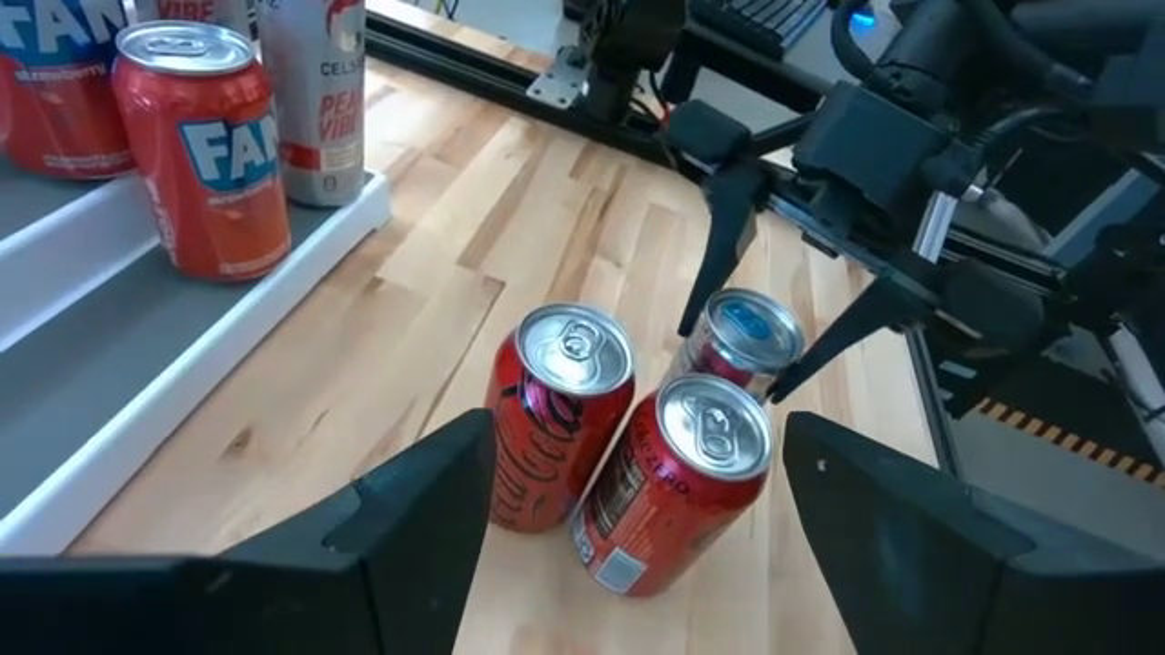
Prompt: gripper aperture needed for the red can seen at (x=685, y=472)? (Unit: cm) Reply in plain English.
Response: roughly 5.9 cm

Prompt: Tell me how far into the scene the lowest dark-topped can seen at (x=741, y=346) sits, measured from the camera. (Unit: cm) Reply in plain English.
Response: Maybe 27.6 cm.

